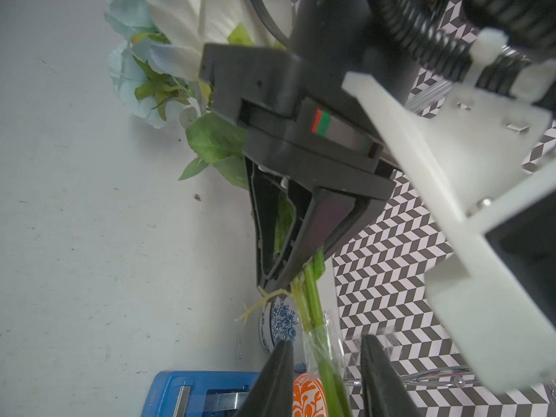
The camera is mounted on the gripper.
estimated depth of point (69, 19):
0.33 m
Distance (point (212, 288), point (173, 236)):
0.08 m
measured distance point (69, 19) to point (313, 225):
0.42 m
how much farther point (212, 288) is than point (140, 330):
0.08 m
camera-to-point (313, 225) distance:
0.09 m
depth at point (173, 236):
0.32 m
